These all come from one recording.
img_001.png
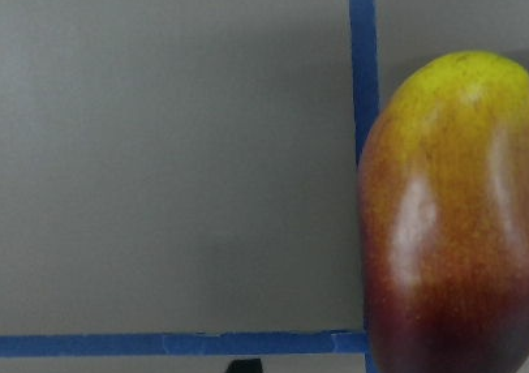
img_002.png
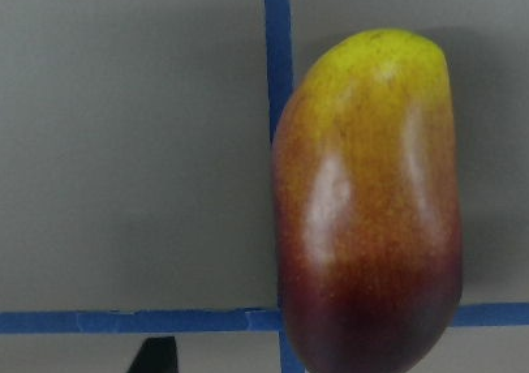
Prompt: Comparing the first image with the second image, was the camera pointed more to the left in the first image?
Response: Yes.

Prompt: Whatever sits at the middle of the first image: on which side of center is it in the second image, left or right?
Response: Left.

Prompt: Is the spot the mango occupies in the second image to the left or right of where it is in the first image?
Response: Left.

